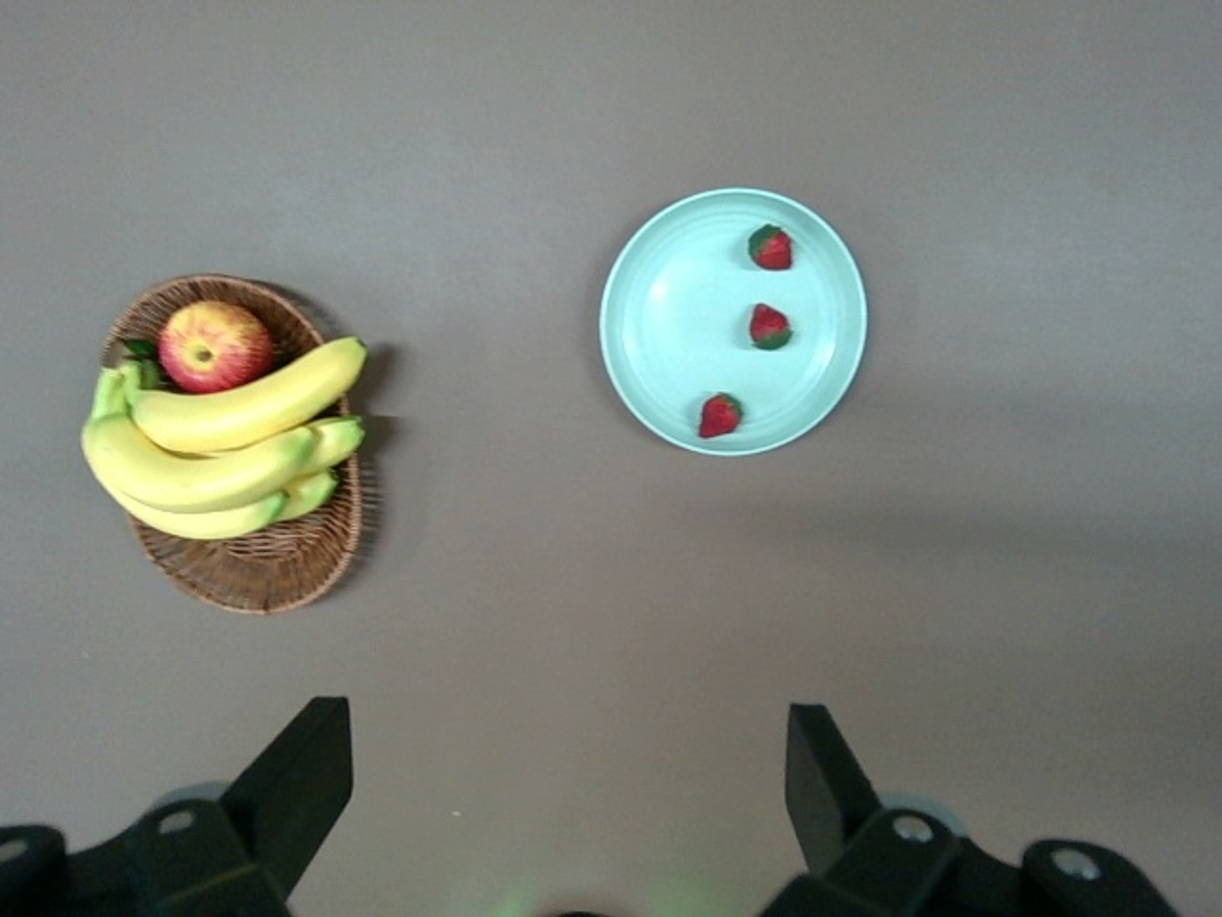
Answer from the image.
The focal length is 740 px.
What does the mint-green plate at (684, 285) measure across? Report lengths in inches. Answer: 7.8 in
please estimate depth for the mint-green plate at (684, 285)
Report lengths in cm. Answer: 57.2 cm
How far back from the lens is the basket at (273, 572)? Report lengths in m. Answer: 0.629 m
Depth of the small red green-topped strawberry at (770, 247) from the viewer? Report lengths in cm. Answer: 53.6 cm
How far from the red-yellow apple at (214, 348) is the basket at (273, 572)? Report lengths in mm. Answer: 199 mm
